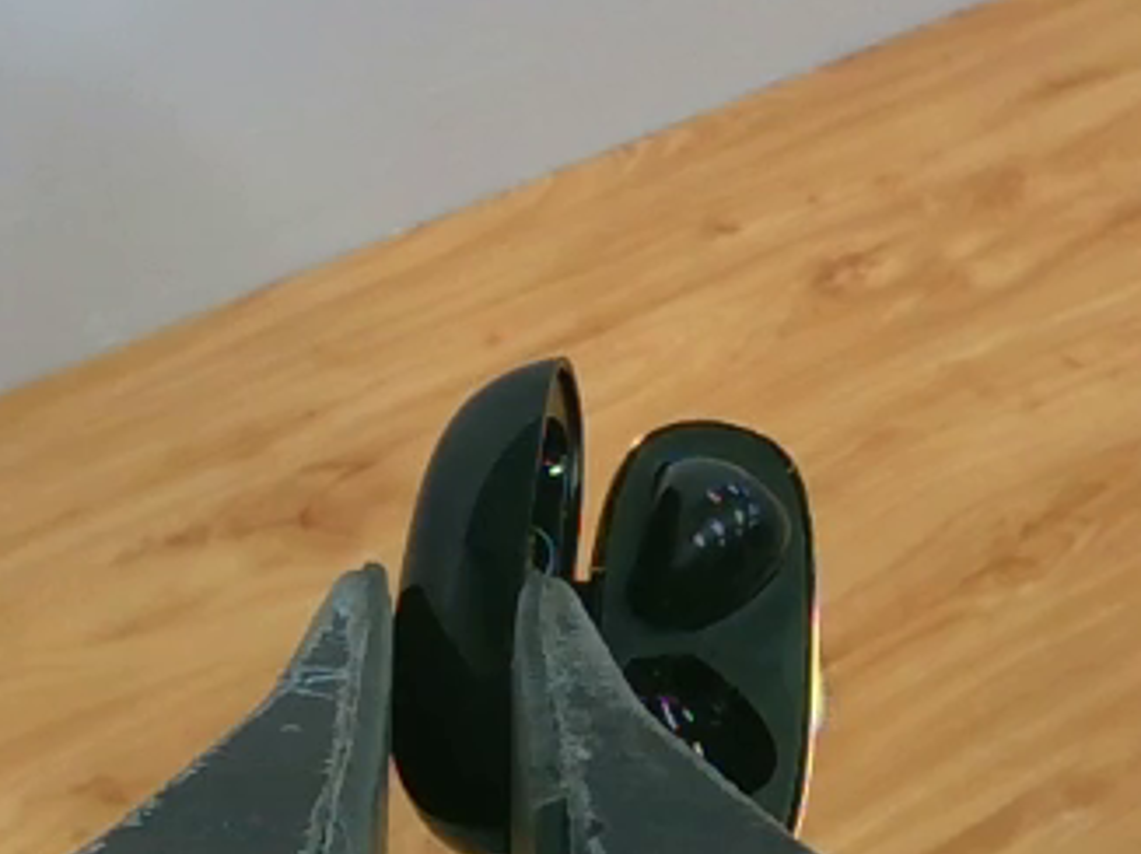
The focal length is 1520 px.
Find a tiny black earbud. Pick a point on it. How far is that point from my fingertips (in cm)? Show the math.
Where the fingertips would meet: pixel (457, 608), depth ≈ 14.9 cm
Tiny black earbud: pixel (719, 540), depth ≈ 15.4 cm
Ahead = object depth - fingertip depth = 15.4 - 14.9 = 0.5 cm
Right of the fingertips ≈ 2.7 cm
Down from the fingertips ≈ -0.6 cm
Straight-line distance = sqrt(ahead^2 + right^2 + down^2) = sqrt(0.5^2 + 2.7^2 + (-0.6)^2) = 2.8 cm
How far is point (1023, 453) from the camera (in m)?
0.730
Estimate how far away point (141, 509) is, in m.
0.729
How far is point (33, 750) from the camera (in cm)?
65.0
